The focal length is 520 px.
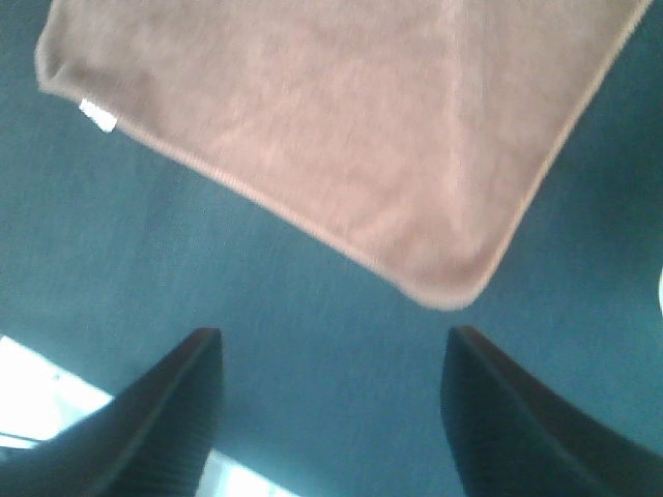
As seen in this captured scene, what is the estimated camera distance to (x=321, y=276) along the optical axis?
1.117ft

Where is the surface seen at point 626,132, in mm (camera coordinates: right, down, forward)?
(164, -55, 291)

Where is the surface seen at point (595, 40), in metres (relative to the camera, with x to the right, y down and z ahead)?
(0.144, -0.104, 0.286)

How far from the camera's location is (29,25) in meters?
0.352

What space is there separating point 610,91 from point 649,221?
0.076 m

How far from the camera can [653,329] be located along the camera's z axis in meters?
0.306

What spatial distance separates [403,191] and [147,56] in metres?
0.187

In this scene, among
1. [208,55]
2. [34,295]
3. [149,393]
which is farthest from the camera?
[34,295]

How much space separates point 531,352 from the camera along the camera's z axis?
322mm

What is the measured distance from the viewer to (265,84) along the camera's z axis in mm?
326

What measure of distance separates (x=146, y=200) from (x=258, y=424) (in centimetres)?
17.5

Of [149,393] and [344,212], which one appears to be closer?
[149,393]

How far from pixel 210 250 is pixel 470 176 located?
0.177 meters

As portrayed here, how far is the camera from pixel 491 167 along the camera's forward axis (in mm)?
308

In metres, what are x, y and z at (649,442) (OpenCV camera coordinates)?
(0.193, 0.129, 0.318)

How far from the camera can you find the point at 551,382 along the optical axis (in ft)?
1.059

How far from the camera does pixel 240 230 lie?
34.6 centimetres

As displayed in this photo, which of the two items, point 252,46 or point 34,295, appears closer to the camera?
point 252,46

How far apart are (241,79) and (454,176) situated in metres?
0.146

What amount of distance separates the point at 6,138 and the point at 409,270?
29.6cm

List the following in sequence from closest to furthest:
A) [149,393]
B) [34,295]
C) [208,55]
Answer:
[149,393] < [208,55] < [34,295]

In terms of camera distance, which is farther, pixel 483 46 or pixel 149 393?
pixel 483 46

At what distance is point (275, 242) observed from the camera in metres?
0.343
